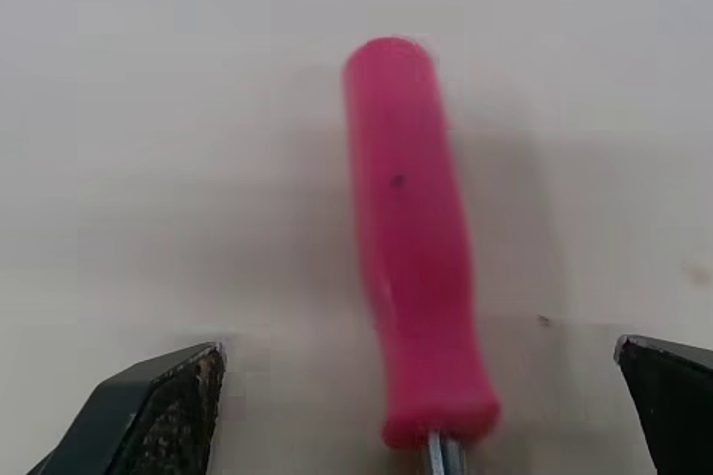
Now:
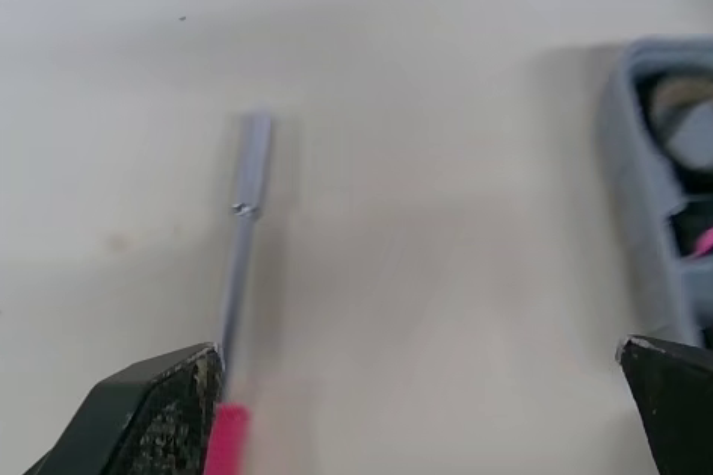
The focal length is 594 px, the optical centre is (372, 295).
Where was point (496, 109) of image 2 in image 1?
out of view
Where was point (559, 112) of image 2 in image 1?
out of view
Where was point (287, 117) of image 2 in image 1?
out of view
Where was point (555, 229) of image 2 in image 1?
out of view
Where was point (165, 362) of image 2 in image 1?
on the gripper
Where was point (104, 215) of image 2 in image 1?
[690, 244]
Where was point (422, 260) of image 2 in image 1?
out of view
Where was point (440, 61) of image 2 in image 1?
out of view
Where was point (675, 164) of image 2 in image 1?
out of view
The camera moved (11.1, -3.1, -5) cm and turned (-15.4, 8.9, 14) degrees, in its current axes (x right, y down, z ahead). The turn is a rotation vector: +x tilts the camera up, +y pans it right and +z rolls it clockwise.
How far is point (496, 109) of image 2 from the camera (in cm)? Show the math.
Match in image 1: out of view, so can't triangulate
Estimated depth ≈ 18.2 cm
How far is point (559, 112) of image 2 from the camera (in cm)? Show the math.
Match in image 1: out of view, so can't triangulate
Estimated depth ≈ 18.2 cm
